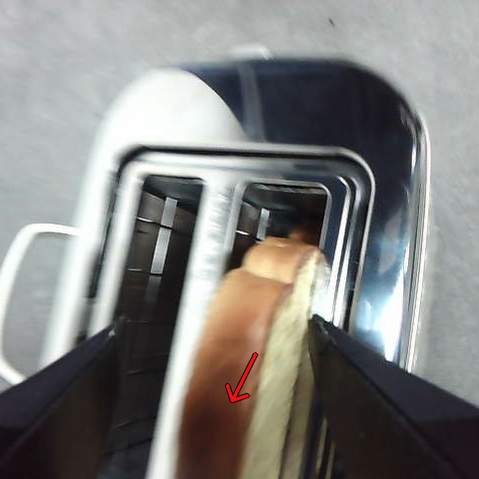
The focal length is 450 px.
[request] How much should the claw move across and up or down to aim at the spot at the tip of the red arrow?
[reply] right by 2 millimeters; down by 9 millimeters
